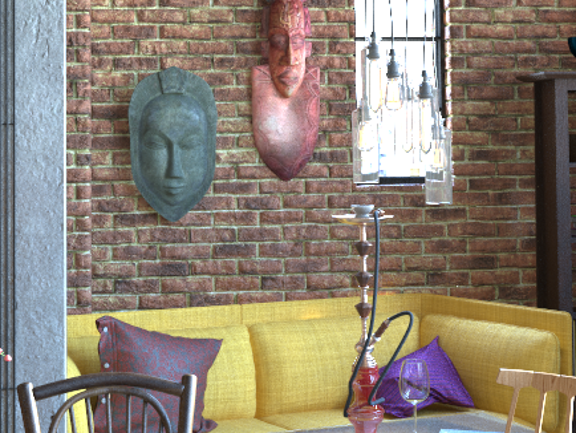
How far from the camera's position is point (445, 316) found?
15.9ft

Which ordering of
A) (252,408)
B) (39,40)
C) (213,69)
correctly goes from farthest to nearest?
1. (213,69)
2. (252,408)
3. (39,40)

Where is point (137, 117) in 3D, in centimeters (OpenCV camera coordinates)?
(-61, -40, 473)

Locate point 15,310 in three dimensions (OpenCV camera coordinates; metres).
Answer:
(-0.76, 0.26, 3.27)

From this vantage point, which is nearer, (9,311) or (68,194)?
(9,311)

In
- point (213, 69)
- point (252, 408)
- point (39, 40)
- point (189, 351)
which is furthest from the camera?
point (213, 69)

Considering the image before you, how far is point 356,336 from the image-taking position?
4711 millimetres

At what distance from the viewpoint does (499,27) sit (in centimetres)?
503

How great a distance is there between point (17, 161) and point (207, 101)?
1.60 metres

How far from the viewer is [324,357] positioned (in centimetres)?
461

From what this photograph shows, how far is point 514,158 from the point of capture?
5.07 metres

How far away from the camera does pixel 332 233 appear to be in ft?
16.3

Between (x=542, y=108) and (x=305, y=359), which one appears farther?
(x=542, y=108)

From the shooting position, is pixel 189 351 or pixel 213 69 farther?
pixel 213 69

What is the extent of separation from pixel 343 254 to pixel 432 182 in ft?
5.13

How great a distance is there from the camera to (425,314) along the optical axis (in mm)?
5006

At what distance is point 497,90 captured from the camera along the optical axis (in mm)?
5041

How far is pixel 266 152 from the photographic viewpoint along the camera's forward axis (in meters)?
4.87

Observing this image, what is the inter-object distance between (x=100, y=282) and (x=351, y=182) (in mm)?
1122

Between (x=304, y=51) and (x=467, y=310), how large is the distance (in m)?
1.24

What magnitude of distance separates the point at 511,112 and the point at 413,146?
6.01 feet

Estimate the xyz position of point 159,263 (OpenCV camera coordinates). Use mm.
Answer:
(-527, 192, 4851)

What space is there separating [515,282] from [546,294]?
149 mm
